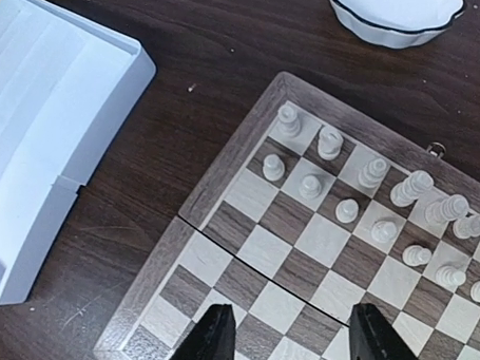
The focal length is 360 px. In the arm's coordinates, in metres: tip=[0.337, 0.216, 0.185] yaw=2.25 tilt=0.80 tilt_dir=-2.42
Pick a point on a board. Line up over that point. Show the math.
Board: pixel (327, 261)
Going straight down, the gripper lands at: (302, 291)
Error right in the picture ≈ 0.018 m
Error up in the picture ≈ 0.021 m
Picture right, in the arm's axes = (cos(yaw), sin(yaw)) = (cos(2.25), sin(2.25)) = (-0.628, 0.778)
Picture up, in the arm's axes = (-sin(yaw), cos(yaw)) = (-0.778, -0.628)
Move = error right × picture right + error up × picture up = 0.018 × (-0.628, 0.778) + 0.021 × (-0.778, -0.628) = (-0.028, 0.001) m
Target = tip + move = (0.337, 0.216) + (-0.028, 0.001) = (0.309, 0.217) m
Length of the move = √((-0.028)² + 0.001²) = 0.028 m
Lined up already (within 0.02 m)? 0.028 ≥ 0.02, so no
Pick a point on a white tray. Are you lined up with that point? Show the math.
White tray: pixel (45, 81)
Going straight down, the gripper lands at: (302, 291)
Error right in the picture ≈ -0.271 m
Error up in the picture ≈ 0.192 m
Picture right, in the arm's axes = (cos(yaw), sin(yaw)) = (cos(2.25), sin(2.25)) = (-0.628, 0.778)
Picture up, in the arm's axes = (-sin(yaw), cos(yaw)) = (-0.778, -0.628)
Move = error right × picture right + error up × picture up = -0.271 × (-0.628, 0.778) + 0.192 × (-0.778, -0.628) = (0.021, -0.331) m
Target = tip + move = (0.337, 0.216) + (0.021, -0.331) = (0.358, -0.115) m
Length of the move = √(0.021² + (-0.331)²) = 0.332 m
Lined up (within 0.02 m)? 0.332 ≥ 0.02, so no
